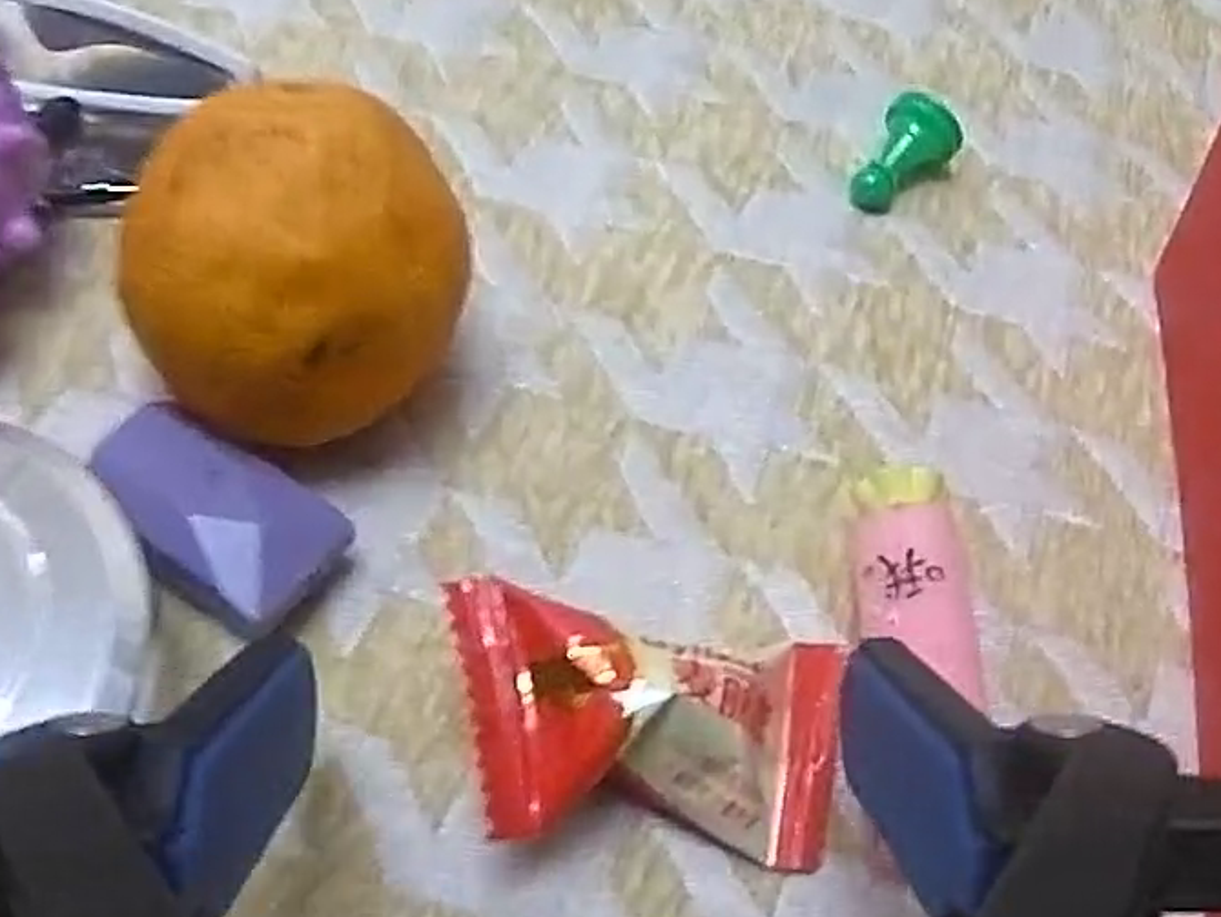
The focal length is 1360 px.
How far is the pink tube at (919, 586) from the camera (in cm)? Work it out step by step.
True size: about 1.7 cm
Opposite edges: (851, 595), (970, 580)
Size in the image = sqrt((970 - 851)^2 + (595 - 580)^2) = 120 px
Depth = focal length * true size / size in the image = 1360 * 1.7 / 120 = 19.3 cm
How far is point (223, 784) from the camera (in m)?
0.110
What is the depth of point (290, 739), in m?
0.127
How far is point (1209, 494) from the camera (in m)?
0.206
